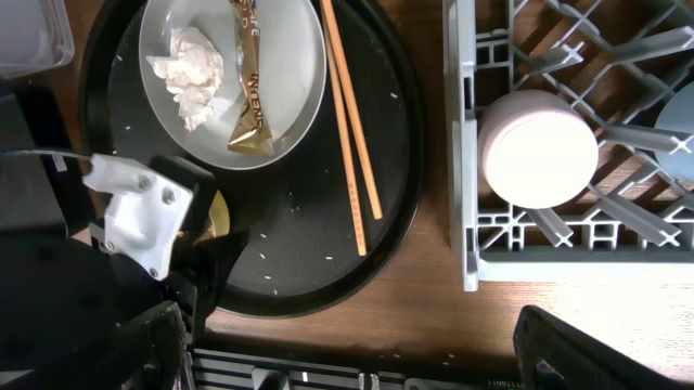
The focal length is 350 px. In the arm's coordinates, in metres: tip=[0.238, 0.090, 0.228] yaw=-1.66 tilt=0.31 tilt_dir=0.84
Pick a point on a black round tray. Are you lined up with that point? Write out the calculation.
Black round tray: pixel (299, 271)
Where the gripper would land: (409, 172)
Gap right in the picture ≈ -0.108 m
Gap up in the picture ≈ -0.112 m
Picture right, in the arm's axes = (cos(yaw), sin(yaw)) = (cos(-1.66), sin(-1.66)) = (-0.089, -0.996)
Picture up, in the arm's axes = (-sin(yaw), cos(yaw)) = (0.996, -0.089)
Move = gap right × picture right + gap up × picture up = -0.108 × (-0.089, -0.996) + (-0.112) × (0.996, -0.089) = (-0.102, 0.118) m
Target = tip + move = (0.238, 0.090) + (-0.102, 0.118) = (0.136, 0.208) m
Distance to move = √((-0.102)² + 0.118²) = 0.156 m
Lined up (within 0.02 m)? 0.156 ≥ 0.02, so no
